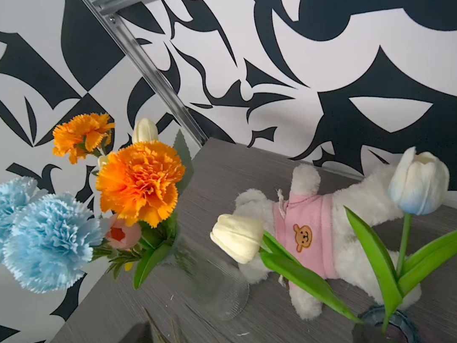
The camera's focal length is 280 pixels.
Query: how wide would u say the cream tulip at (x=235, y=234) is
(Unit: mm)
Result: roughly 42 millimetres
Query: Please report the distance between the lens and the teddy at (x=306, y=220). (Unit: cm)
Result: roughly 43.5 centimetres
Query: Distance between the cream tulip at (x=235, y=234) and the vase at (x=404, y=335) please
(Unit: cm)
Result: roughly 18.5 centimetres
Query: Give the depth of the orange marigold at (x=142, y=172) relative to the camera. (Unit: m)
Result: roughly 0.245 metres
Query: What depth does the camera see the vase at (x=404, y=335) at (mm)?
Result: roughly 266 millimetres
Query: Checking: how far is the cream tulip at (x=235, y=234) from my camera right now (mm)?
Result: roughly 232 millimetres
